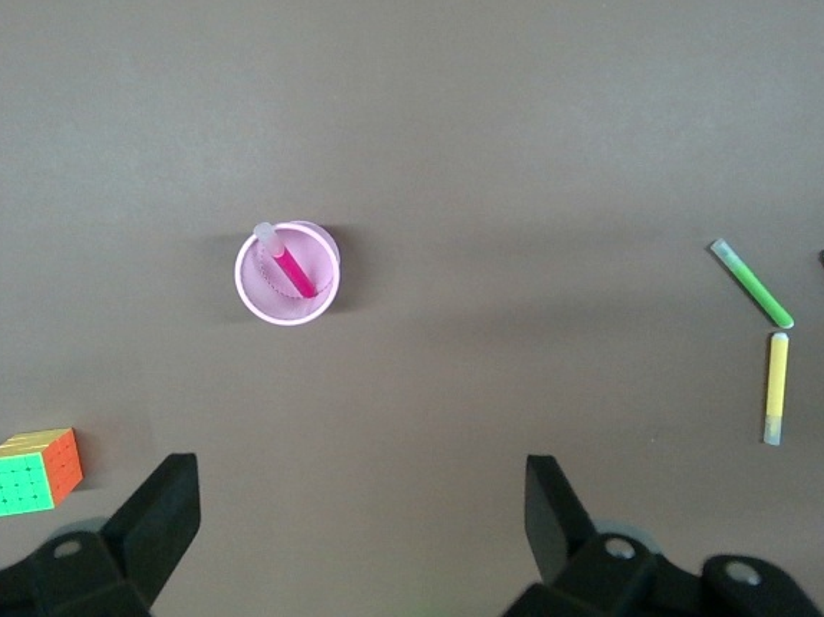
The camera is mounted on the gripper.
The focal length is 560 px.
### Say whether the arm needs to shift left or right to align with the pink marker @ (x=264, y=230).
left

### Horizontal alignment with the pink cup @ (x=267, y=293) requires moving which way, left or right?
left

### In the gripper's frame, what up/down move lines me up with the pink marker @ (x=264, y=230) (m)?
0.076 meters up

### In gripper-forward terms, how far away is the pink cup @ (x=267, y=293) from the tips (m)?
0.389 meters

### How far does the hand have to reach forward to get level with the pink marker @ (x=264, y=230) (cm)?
30.6 centimeters

